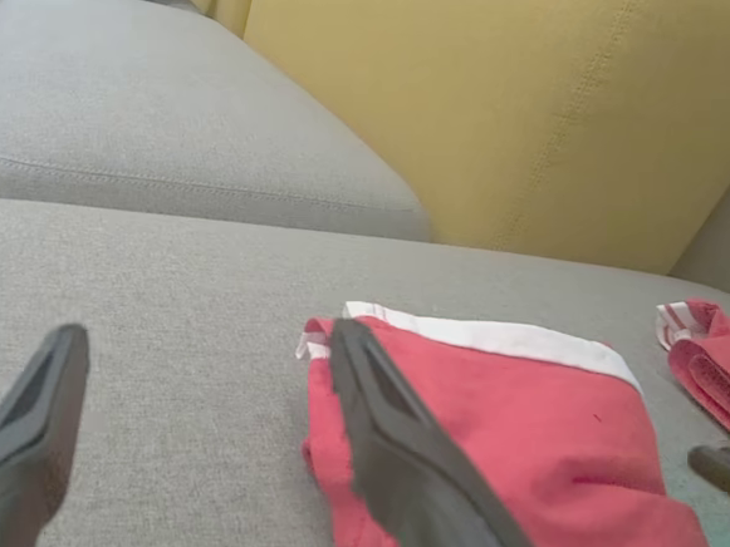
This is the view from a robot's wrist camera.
The grey sofa seat at 143,98 appears at a camera distance of 69.4 cm.
Point 179,489 appears at a camera distance of 22.4 cm.
Point 407,70 appears at a camera distance of 93.8 cm.
Point 405,267 appears at a camera distance of 48.0 cm.
Point 406,415 appears at a camera distance of 8.6 cm.
